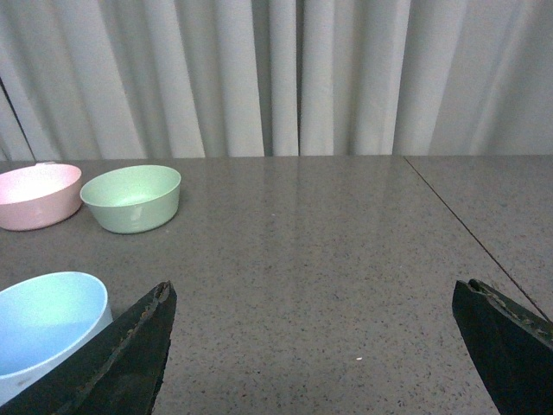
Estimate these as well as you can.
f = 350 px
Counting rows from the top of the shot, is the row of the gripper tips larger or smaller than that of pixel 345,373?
Smaller
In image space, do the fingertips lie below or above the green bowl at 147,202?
Below
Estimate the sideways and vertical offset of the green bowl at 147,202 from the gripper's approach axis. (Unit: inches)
Left by 6.1 inches, down by 4.5 inches
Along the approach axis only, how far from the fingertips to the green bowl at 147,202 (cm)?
26.0 centimeters
